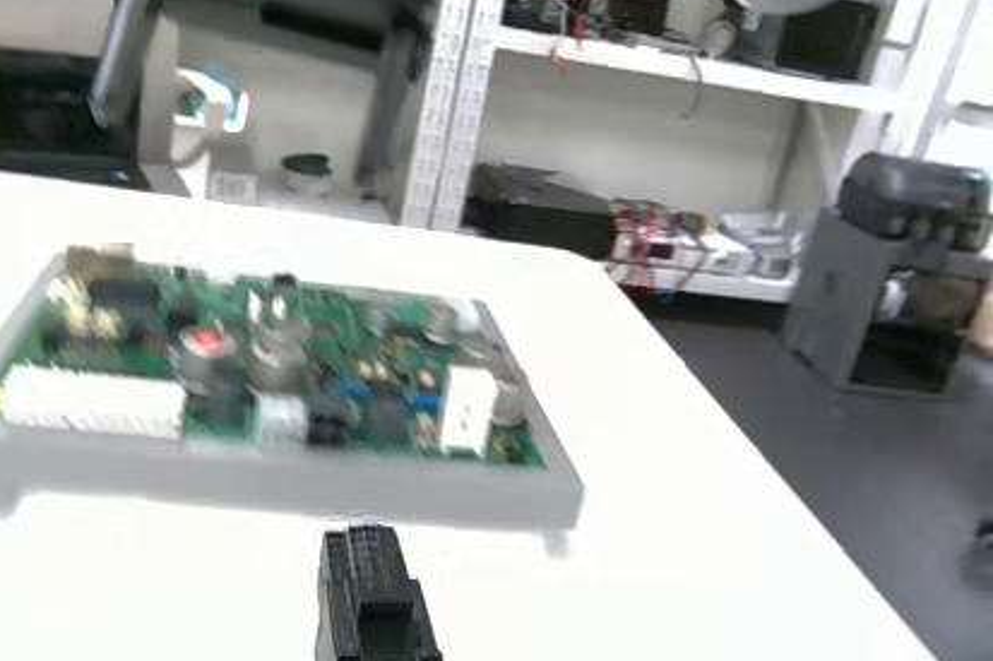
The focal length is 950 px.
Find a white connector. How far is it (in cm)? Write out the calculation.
Location: (25, 395)
Opposite edges: (2, 393), (182, 410)
Span in pixels = √((182 − 2)² + (410 − 393)²) = 181 px
Physical span ≈ 5.6 cm
Depth = focal length × physical span / span in pixels = 950 × 5.6 / 181 = 29.4 cm
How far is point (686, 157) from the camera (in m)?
3.058
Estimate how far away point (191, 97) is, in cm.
192.3
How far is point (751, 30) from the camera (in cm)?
285.1
